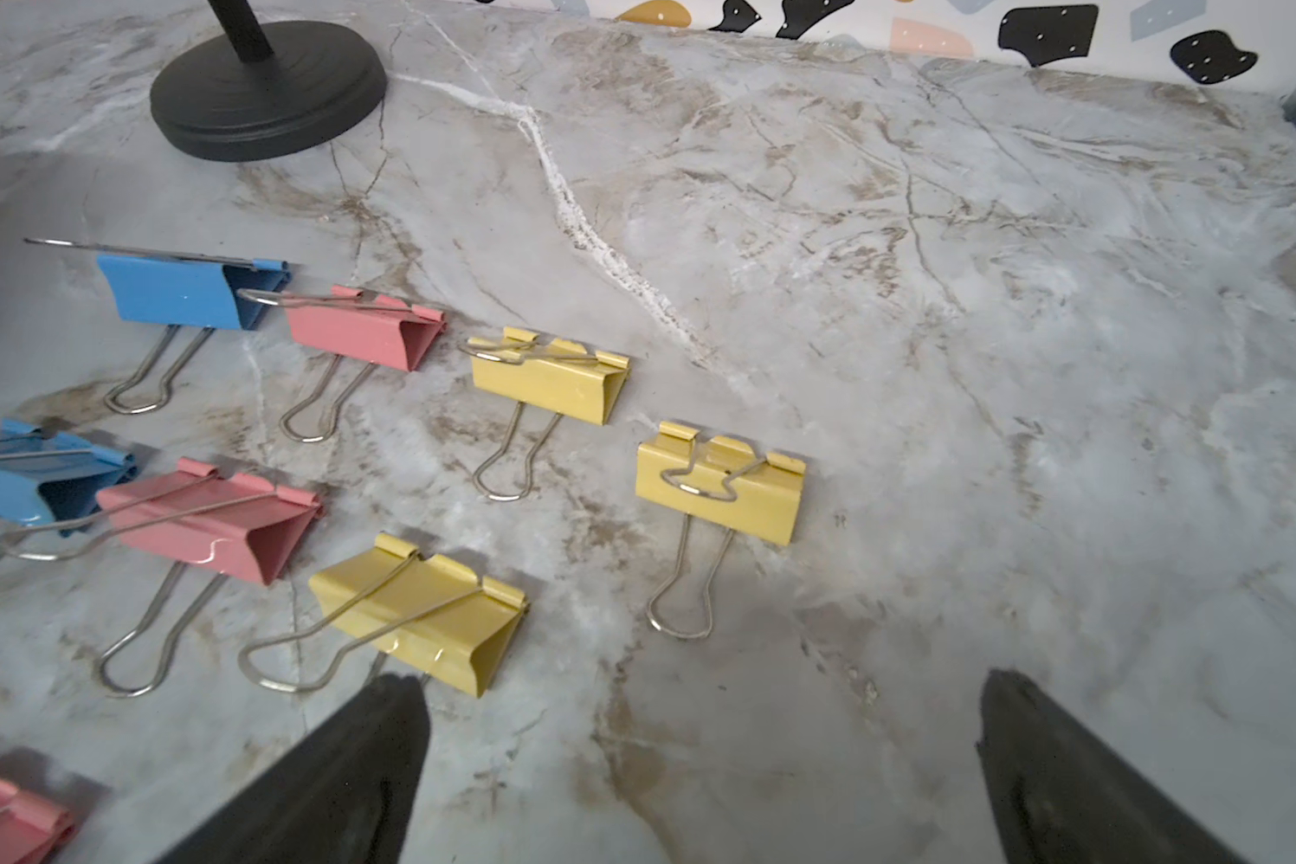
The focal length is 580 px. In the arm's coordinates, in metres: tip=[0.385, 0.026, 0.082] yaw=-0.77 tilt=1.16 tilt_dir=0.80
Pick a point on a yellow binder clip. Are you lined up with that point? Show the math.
Yellow binder clip: pixel (729, 486)
Where the gripper would land, going straight down: (706, 771)
Error right in the image ≈ 0.007 m
Error up in the image ≈ 0.065 m
Image right, in the arm's axes = (cos(yaw), sin(yaw)) = (cos(-0.77), sin(-0.77)) = (0.718, -0.696)
Image up, in the arm's axes = (-sin(yaw), cos(yaw)) = (0.696, 0.718)
Move = error right · image right + error up · image up = 0.007 · (0.718, -0.696) + 0.065 · (0.696, 0.718) = (0.050, 0.042) m
Target = tip + move = (0.385, 0.026) + (0.050, 0.042) = (0.435, 0.068) m
Distance to move = √(0.050² + 0.042²) = 0.065 m
Lined up (within 0.02 m)? 0.065 ≥ 0.02, so no
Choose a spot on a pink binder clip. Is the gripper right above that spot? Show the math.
Pink binder clip: pixel (383, 332)
Where the gripper would land, going straight down: (706, 771)
Error right in the image ≈ -0.116 m
Error up in the image ≈ 0.121 m
Image right, in the arm's axes = (cos(yaw), sin(yaw)) = (cos(-0.77), sin(-0.77)) = (0.718, -0.696)
Image up, in the arm's axes = (-sin(yaw), cos(yaw)) = (0.696, 0.718)
Move = error right · image right + error up · image up = -0.116 · (0.718, -0.696) + 0.121 · (0.696, 0.718) = (0.001, 0.168) m
Target = tip + move = (0.385, 0.026) + (0.001, 0.168) = (0.386, 0.194) m
Distance to move = √(0.001² + 0.168²) = 0.168 m
Lined up (within 0.02 m)? 0.168 ≥ 0.02, so no
